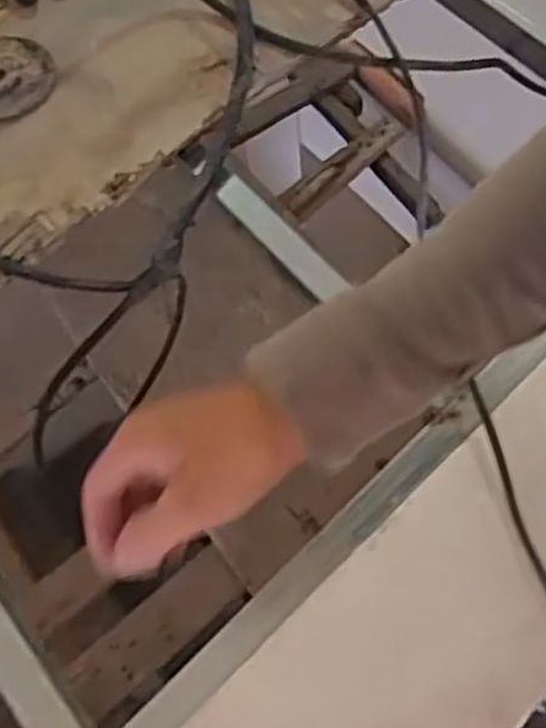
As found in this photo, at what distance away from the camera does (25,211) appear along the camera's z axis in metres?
0.708

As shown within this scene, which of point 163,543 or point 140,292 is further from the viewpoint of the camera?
point 140,292

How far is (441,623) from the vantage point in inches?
23.65

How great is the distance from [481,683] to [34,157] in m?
0.511

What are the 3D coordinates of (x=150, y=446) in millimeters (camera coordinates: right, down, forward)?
(-61, 38, 463)

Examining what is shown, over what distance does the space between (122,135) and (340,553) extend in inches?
14.78

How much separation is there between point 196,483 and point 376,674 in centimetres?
21.7

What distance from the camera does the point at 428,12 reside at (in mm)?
778

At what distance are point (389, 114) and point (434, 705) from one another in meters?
1.198

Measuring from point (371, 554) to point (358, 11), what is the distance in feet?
1.519

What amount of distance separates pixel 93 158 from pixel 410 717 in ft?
1.538

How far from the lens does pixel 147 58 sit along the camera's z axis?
749 mm

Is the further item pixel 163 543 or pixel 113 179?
pixel 113 179

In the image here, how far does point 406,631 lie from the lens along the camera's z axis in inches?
23.63

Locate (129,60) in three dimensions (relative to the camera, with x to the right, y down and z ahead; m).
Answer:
(-0.129, -0.270, 0.748)

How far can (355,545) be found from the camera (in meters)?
0.620

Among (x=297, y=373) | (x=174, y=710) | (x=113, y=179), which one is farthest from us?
(x=113, y=179)

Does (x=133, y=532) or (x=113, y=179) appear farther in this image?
(x=113, y=179)

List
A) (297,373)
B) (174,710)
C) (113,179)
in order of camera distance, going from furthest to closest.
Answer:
(113,179)
(174,710)
(297,373)

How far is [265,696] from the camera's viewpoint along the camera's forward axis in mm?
586

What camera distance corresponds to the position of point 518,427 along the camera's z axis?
63.0 centimetres

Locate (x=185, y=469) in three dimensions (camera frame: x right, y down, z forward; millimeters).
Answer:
(-42, 49, 454)

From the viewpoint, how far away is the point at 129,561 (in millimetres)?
481
